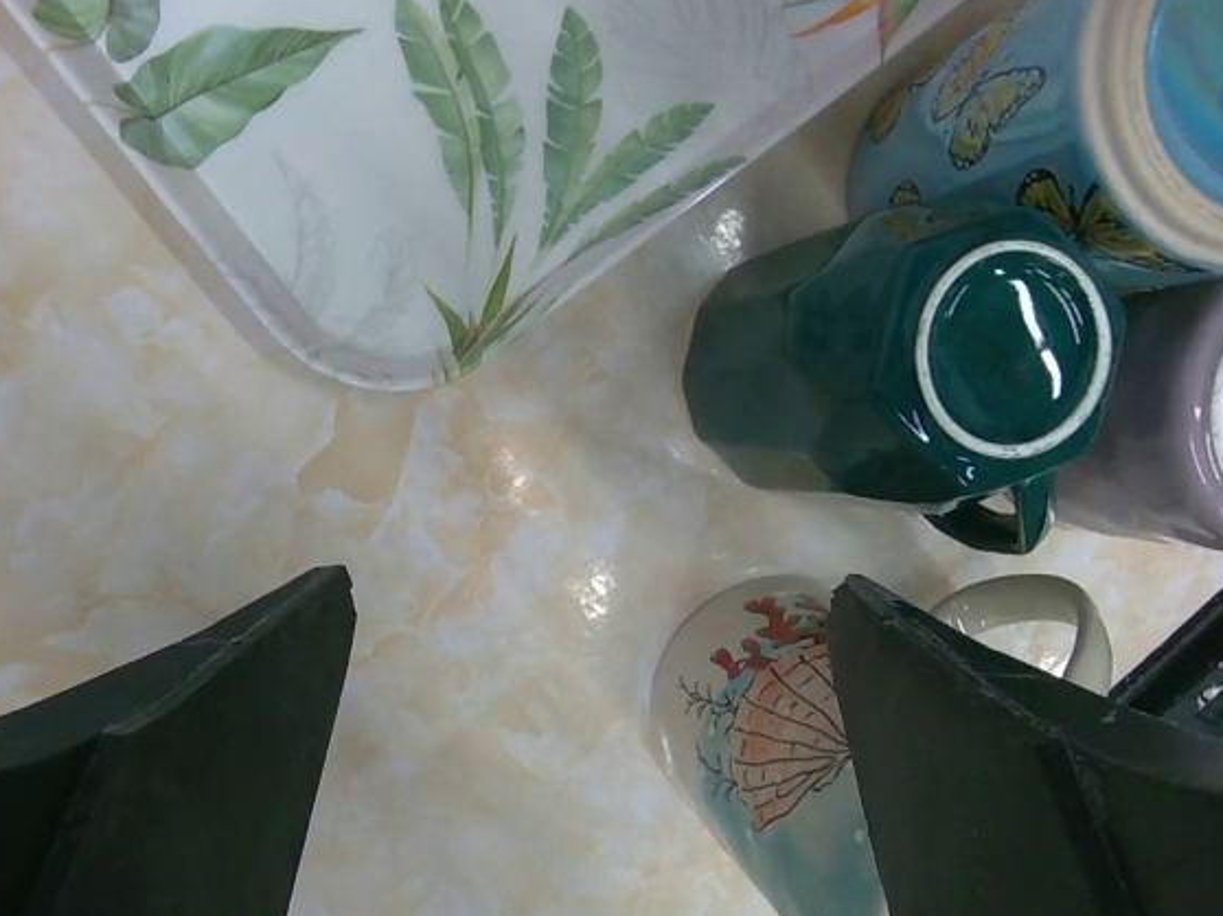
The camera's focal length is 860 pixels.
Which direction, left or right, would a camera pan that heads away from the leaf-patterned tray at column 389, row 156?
right
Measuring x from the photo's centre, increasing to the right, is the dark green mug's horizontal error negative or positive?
positive
